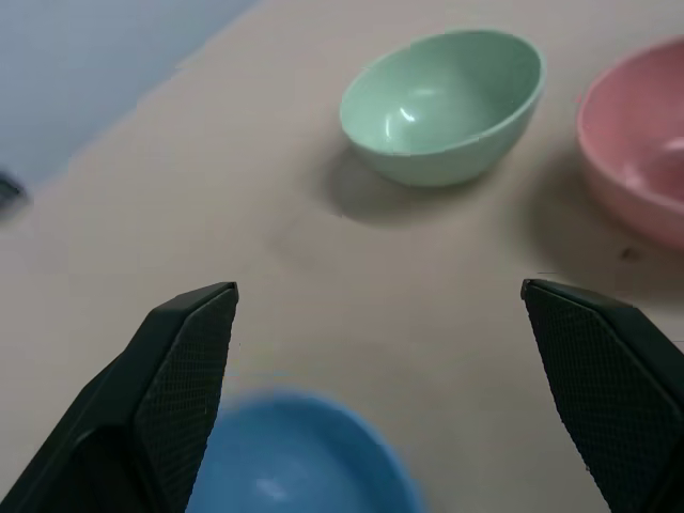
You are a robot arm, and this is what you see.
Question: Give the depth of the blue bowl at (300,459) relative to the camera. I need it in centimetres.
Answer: About 19.4 centimetres

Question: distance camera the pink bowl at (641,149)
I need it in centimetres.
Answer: About 24.1 centimetres

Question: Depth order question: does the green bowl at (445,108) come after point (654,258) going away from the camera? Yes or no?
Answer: Yes

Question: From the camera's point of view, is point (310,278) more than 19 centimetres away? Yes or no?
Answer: Yes

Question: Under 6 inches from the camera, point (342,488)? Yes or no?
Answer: No

